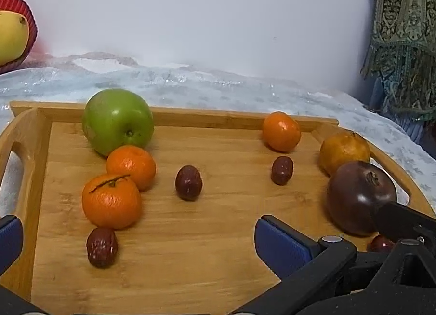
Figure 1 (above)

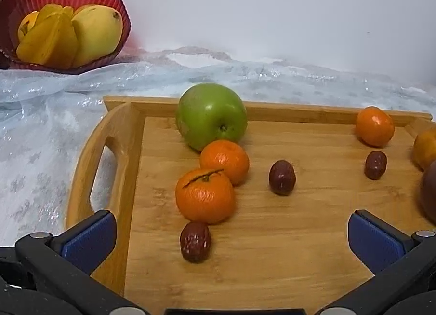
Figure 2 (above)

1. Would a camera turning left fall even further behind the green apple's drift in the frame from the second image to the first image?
No
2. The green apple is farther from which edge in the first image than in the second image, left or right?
Right
